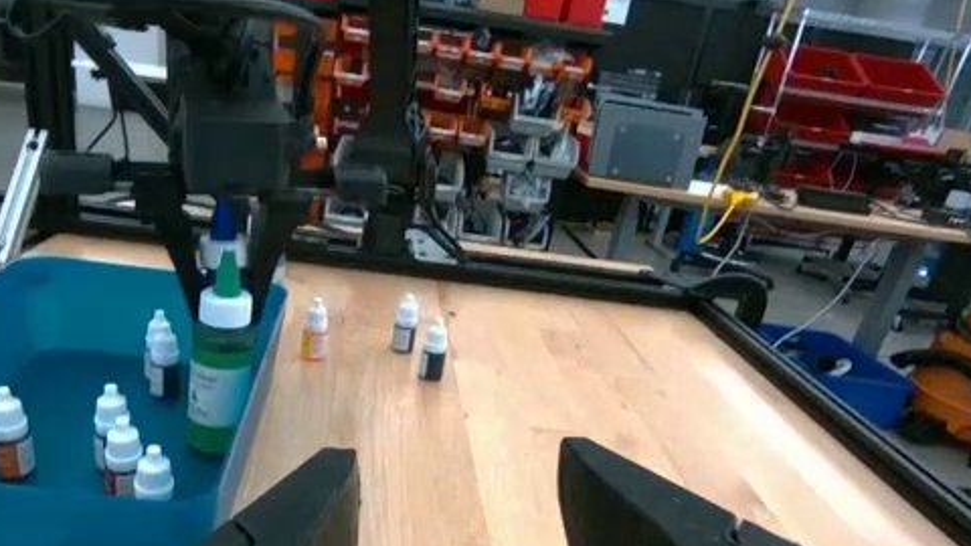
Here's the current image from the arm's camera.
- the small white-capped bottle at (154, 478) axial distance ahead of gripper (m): 0.151
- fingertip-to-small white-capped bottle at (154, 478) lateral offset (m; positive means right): -0.117
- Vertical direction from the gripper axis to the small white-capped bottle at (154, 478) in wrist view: down
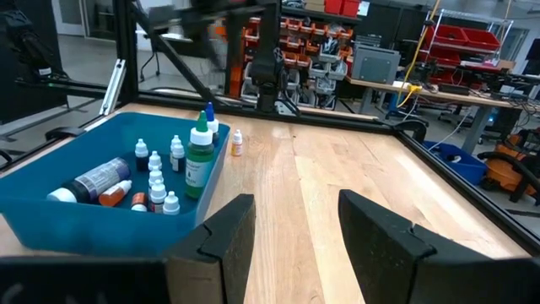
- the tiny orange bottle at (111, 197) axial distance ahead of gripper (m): 0.185
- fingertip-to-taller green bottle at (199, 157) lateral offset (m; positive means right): -0.103
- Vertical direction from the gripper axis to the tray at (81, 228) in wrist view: down
